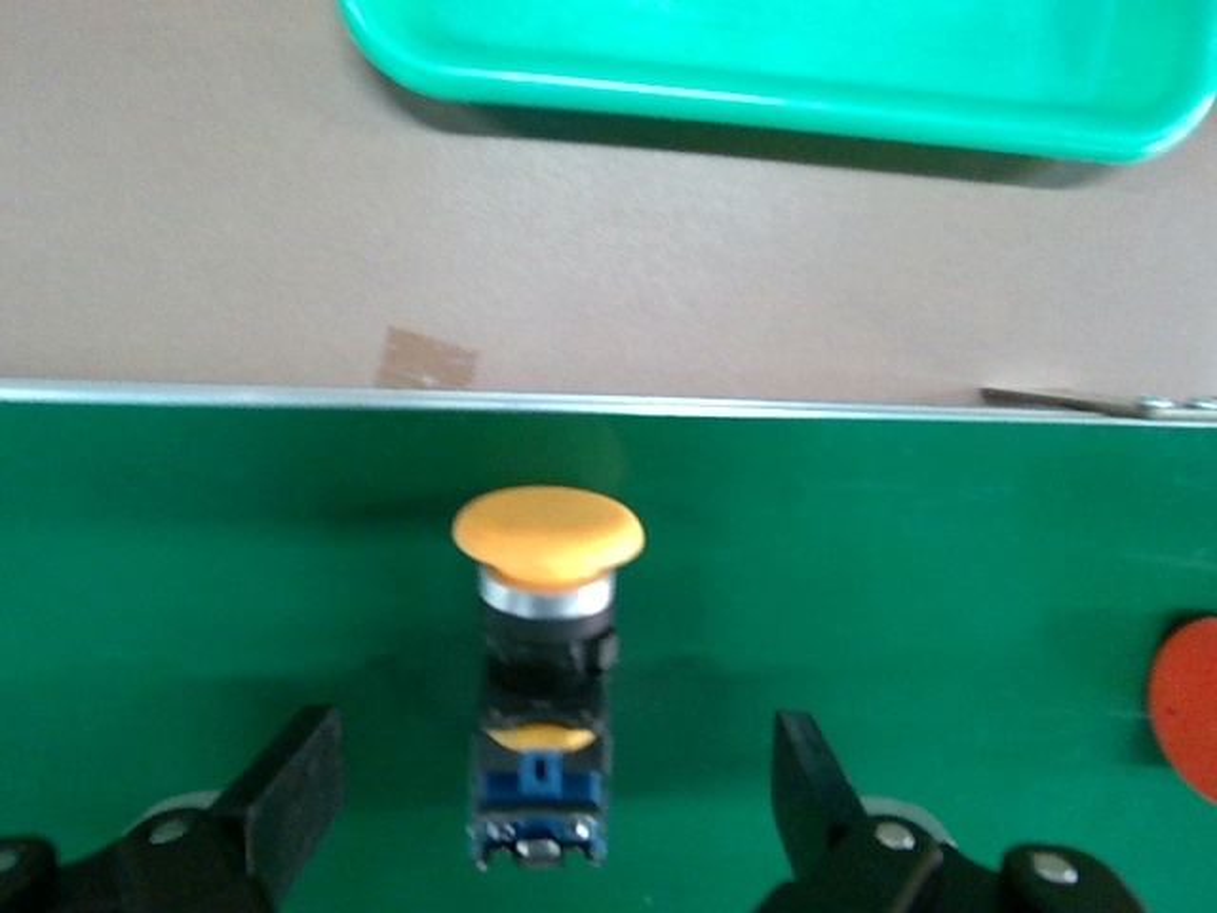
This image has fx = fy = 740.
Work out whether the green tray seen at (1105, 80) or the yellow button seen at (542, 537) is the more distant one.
green tray
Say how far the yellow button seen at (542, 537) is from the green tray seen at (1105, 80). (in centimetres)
23.3
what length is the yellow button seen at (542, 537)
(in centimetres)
4.0
